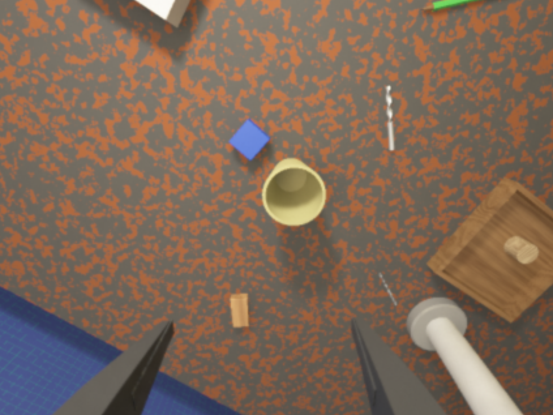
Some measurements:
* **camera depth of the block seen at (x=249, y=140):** 39.1 centimeters
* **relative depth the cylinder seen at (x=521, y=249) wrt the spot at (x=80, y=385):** -13.4 centimeters
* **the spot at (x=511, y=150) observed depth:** 41.3 centimeters
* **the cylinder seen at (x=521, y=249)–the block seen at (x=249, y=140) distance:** 39.9 centimeters
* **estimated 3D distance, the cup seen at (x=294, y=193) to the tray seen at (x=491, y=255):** 31.3 centimeters
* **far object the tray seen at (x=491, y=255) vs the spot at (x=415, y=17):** the tray seen at (x=491, y=255)
